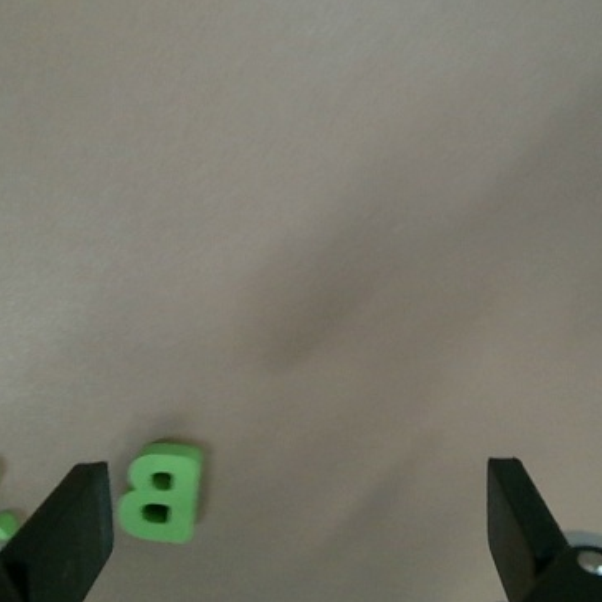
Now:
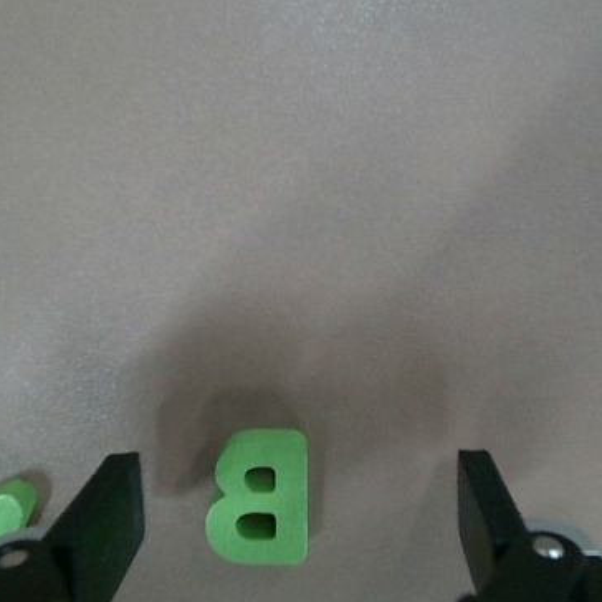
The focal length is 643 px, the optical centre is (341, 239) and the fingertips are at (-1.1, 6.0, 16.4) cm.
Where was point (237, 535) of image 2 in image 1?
[141, 518]
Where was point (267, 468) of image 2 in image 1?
[167, 473]
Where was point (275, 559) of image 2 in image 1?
[166, 538]
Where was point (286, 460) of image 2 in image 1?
[183, 468]
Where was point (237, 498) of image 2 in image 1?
[143, 492]
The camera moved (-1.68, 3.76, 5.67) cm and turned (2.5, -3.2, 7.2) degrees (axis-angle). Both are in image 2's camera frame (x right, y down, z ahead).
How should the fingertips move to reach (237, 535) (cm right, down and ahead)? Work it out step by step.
Match in image 1: (141, 518)
Lens distortion: small
With the camera's turn undone = (141, 518) rotated by (-2.5, 3.2, -7.2) degrees = (214, 569)
Disparity in y = 569 - 535 = 34 px
Pixels from centre = 569 - 239 = 330 px
Depth = (focal length * move down - pixels from centre * move ahead) / disparity = (643 * 3.76 - 330 * 5.67) / 34 = (2417.68 - 1871.1) / 34 = 546.58 / 34 = 16.1 cm
Right of the camera = (x - centre x) * depth / focal length = (237 - 341) * 16.1 / 643 = -2.6 cm
Down from the camera = (y - centre y) * depth / focal length = (535 - 239) * 16.1 / 643 = 7.4 cm
From the fingertips = (right, down, depth) - fingertips = (-2.6, 7.4, 16.1) - (-1.1, 6.0, 16.4) = (-1.5, 1.4, -0.3) cm
Is that point where the fingertips would close? maybe
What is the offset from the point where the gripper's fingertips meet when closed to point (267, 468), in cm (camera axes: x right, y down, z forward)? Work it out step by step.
Match in image 1: (167, 473)
Lens distortion: small
With the camera's turn undone = (167, 473) rotated by (-2.5, 3.2, -7.2) degrees = (235, 520)
Disparity in y = 520 - 468 = 52 px
Pixels from centre = 520 - 239 = 281 px
Depth = (focal length * move down - pixels from centre * move ahead) / disparity = (643 * 3.76 - 281 * 5.67) / 52 = (2417.68 - 1593.27) / 52 = 824.41 / 52 = 15.9 cm
Right of the camera = (x - centre x) * depth / focal length = (267 - 341) * 15.9 / 643 = -1.8 cm
Down from the camera = (y - centre y) * depth / focal length = (468 - 239) * 15.9 / 643 = 5.7 cm
From the fingertips = (right, down, depth) - fingertips = (-1.8, 5.7, 15.9) - (-1.1, 6.0, 16.4) = (-0.7, -0.3, -0.5) cm
Is that point where the fingertips would close? yes
